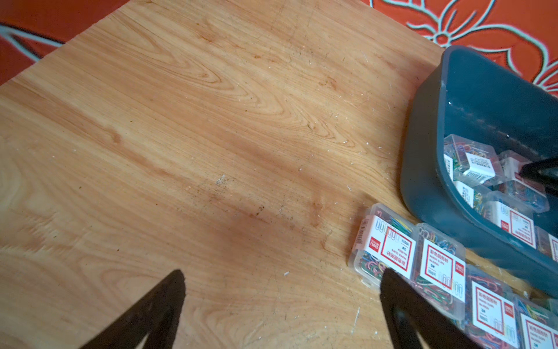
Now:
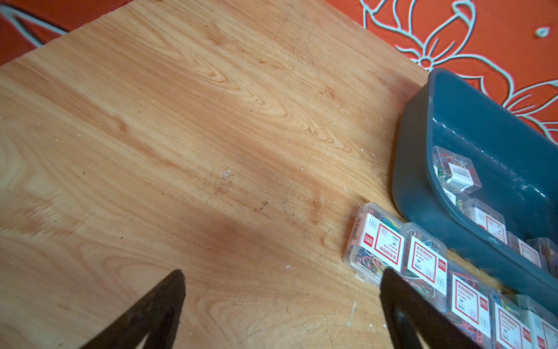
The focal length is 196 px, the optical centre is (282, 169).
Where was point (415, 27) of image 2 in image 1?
[429, 0]
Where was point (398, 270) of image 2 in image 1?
[407, 276]
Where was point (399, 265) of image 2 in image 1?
[409, 272]
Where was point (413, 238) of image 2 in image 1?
[426, 241]
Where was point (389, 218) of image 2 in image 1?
[399, 220]
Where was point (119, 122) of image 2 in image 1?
[112, 133]
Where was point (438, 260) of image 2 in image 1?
[455, 263]
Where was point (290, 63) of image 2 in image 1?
[288, 55]
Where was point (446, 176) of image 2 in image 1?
[462, 167]
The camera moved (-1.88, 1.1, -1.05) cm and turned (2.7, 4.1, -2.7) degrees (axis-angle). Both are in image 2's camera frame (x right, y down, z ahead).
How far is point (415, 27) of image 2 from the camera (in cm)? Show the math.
Same point in image 1: (429, 0)
Lens distortion: small, but non-square pixels can throw off triangulation
Depth ≈ 42.4 cm
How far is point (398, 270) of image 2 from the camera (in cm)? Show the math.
Same point in image 1: (407, 276)
Lens distortion: small, but non-square pixels can throw off triangulation
Depth ≈ 19.0 cm
